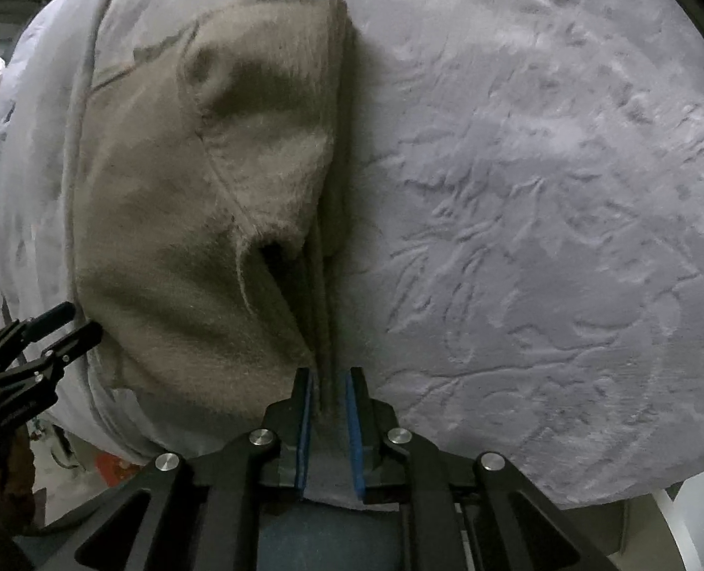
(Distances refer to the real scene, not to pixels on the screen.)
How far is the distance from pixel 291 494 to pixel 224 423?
128 millimetres

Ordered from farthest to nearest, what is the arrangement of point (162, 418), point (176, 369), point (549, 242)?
point (162, 418), point (176, 369), point (549, 242)

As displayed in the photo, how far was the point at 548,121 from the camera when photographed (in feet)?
0.368

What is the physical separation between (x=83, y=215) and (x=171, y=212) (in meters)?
0.104

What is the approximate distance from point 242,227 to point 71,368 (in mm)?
272

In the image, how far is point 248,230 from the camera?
114mm

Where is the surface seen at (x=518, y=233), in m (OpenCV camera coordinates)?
(0.076, -0.024, 0.123)

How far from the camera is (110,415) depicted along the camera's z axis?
0.192m

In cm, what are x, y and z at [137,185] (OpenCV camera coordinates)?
(-12.5, -6.1, 14.3)

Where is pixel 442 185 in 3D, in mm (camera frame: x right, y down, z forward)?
(42, -45, 130)

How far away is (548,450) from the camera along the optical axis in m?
0.121

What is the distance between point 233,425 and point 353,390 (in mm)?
109

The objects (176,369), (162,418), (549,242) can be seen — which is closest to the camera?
(549,242)

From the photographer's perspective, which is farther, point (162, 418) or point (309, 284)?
point (162, 418)

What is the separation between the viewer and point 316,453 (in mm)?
159

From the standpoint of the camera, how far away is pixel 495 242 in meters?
0.126

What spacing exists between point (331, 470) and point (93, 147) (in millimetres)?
306

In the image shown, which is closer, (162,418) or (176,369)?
(176,369)

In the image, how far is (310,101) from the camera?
0.412ft

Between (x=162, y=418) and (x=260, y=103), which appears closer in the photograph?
(x=260, y=103)

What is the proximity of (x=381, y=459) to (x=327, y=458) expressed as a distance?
0.340 feet

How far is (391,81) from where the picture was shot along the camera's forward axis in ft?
0.423

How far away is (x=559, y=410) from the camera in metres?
0.119
